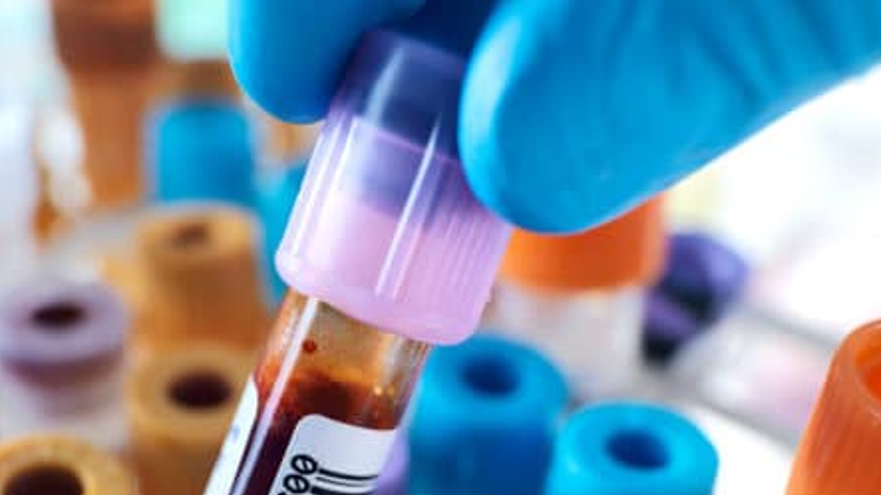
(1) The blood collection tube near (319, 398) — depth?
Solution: About 0.133 m
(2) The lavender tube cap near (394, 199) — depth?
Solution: About 0.121 m
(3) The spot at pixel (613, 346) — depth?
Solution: About 0.215 m
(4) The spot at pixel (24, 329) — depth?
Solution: About 0.188 m
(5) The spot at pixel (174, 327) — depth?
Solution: About 0.201 m
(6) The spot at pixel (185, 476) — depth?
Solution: About 0.169 m
